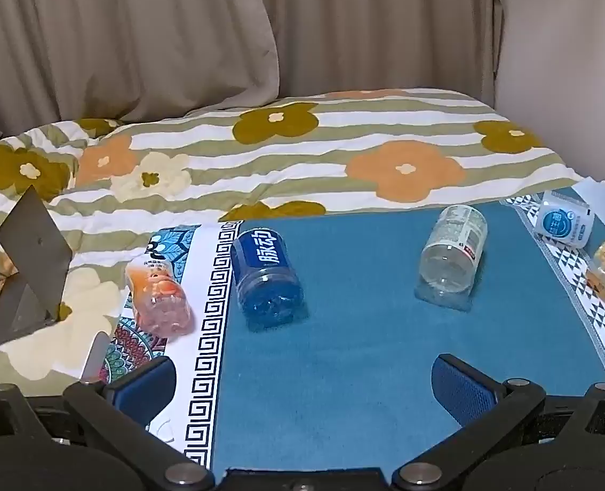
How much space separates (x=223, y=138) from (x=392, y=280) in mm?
859

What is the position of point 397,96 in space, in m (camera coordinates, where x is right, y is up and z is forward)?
(0.310, 0.494, 1.225)

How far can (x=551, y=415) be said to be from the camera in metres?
0.075

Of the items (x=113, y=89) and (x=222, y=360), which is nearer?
(x=222, y=360)

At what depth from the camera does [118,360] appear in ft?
1.205

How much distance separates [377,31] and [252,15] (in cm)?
47.5

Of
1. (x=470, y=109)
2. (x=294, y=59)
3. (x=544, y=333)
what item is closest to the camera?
(x=544, y=333)

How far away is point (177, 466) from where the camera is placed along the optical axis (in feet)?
0.192

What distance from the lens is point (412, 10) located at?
1241mm

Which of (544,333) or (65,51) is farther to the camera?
(65,51)

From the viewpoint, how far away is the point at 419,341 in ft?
1.188

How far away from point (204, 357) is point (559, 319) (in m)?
0.373

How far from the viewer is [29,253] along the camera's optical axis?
0.641m

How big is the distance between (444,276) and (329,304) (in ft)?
0.401

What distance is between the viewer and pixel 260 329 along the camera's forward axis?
1.283 feet

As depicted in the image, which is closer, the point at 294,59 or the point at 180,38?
the point at 180,38

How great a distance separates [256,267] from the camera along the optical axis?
1.230 ft

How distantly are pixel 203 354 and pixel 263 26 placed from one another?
1134 millimetres

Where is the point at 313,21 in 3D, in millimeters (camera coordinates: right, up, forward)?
(39, 814, 1277)

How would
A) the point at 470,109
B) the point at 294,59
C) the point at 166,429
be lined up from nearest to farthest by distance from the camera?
the point at 166,429, the point at 470,109, the point at 294,59

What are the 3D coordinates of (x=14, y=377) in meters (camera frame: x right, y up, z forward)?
(-0.537, -0.235, 0.565)

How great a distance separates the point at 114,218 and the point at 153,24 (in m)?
0.769

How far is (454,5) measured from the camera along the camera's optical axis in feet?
3.997
